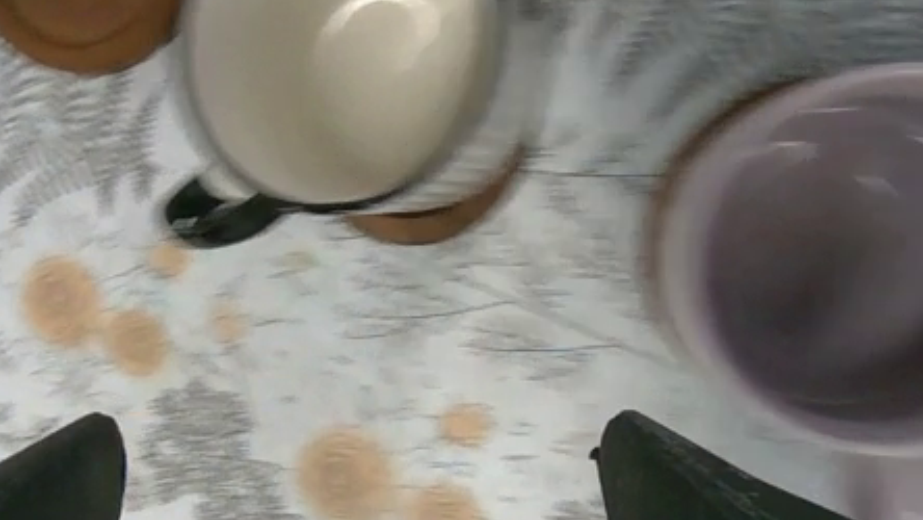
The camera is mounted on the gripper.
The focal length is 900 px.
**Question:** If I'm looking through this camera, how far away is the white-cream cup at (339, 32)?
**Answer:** 25.0 cm.

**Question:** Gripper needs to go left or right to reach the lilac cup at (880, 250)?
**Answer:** Pretty sure it's right.

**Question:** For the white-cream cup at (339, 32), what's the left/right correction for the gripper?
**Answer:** Around 0.7 cm to the left.

